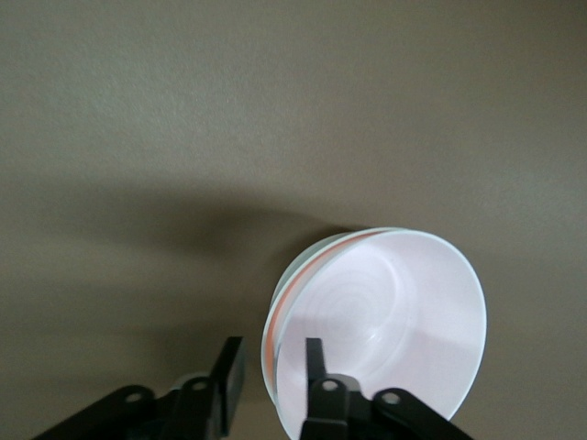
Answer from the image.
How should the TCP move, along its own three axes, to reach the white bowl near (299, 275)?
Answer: 1.2cm to the right, then 3.4cm up, then 2.0cm forward.
